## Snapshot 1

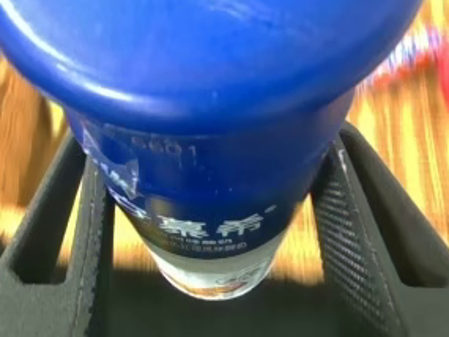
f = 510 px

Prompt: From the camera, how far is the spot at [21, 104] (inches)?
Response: About 14.2in

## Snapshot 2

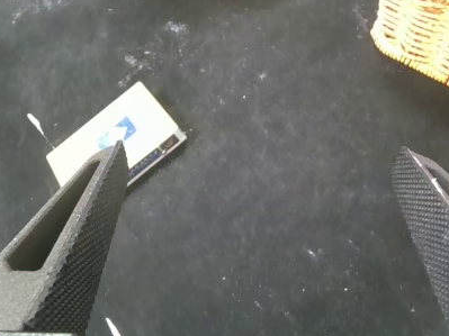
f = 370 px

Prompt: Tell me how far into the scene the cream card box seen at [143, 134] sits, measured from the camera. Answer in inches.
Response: About 10.9in

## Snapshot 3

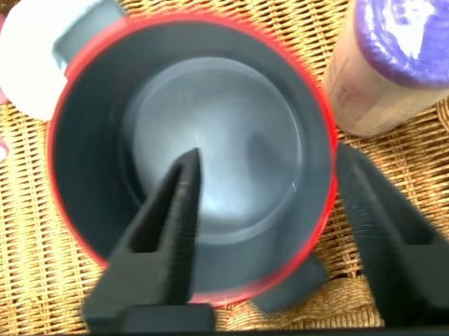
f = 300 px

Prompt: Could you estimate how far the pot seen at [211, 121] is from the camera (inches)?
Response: About 6.5in

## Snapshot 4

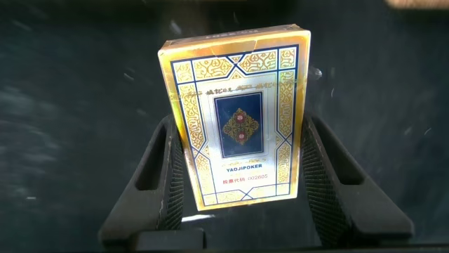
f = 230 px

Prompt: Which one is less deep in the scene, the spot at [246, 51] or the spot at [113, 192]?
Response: The spot at [246, 51]

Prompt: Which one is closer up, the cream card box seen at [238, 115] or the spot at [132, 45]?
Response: The cream card box seen at [238, 115]

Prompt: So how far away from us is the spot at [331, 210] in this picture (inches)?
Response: About 2.8in

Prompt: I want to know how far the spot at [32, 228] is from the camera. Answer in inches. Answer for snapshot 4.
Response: About 8.5in

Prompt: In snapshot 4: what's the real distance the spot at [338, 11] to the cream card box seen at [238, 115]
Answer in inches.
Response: About 7.4in

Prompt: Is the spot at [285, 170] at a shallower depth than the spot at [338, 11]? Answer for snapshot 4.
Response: Yep

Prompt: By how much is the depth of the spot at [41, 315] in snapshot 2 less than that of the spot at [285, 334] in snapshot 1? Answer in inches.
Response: 9.9in

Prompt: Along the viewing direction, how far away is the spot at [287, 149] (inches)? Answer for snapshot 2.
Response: About 10.0in

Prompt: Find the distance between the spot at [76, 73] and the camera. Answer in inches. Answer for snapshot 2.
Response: About 14.0in

